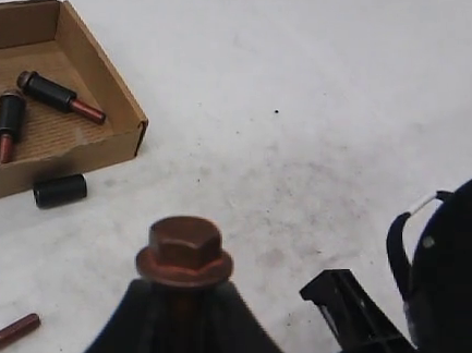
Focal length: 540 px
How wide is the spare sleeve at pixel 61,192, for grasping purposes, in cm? 1.9 cm
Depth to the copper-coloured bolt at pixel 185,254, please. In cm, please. 10.7 cm
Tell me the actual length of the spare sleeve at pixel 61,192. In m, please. 0.036 m
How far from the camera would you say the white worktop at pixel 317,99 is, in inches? 20.0 in
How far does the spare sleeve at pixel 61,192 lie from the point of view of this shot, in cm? 36.6 cm
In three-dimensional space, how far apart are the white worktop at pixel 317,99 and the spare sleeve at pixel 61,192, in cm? 26.7 cm
